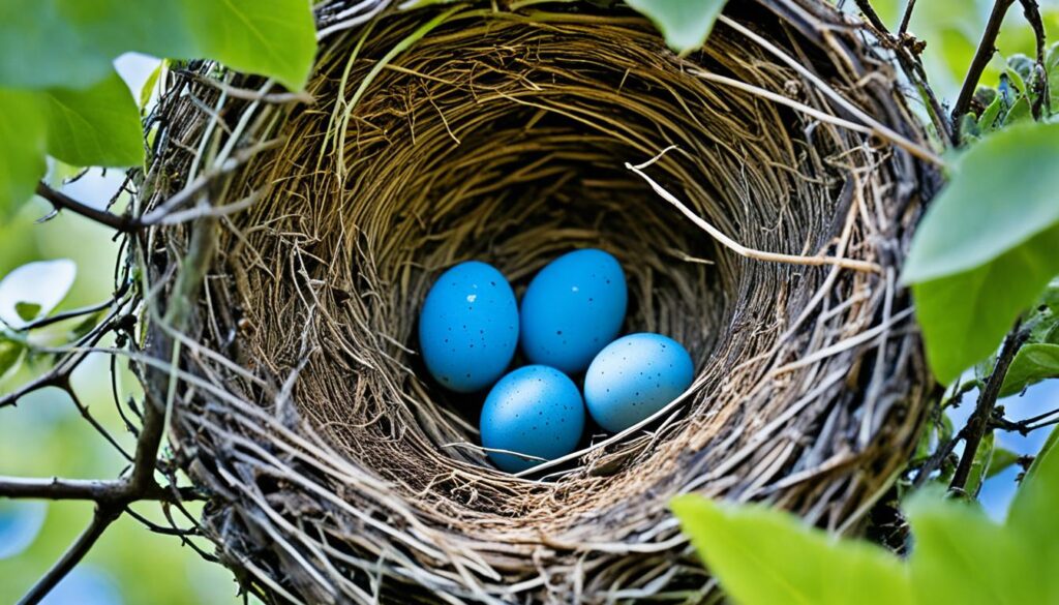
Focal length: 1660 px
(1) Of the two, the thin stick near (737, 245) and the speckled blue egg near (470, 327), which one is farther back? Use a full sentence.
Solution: Seen from the camera, of the thin stick near (737, 245) and the speckled blue egg near (470, 327) the further one is the speckled blue egg.
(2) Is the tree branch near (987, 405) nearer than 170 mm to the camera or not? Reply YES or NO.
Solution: NO
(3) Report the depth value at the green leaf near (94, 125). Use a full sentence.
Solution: The depth of the green leaf near (94, 125) is 314 mm.
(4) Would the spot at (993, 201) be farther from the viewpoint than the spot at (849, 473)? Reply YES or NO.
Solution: NO
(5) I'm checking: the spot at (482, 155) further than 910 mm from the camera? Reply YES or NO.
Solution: NO
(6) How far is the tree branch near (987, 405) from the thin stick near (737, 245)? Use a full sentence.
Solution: Between the tree branch near (987, 405) and the thin stick near (737, 245), the distance is 58 mm.
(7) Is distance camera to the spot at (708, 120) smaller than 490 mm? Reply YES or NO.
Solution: YES
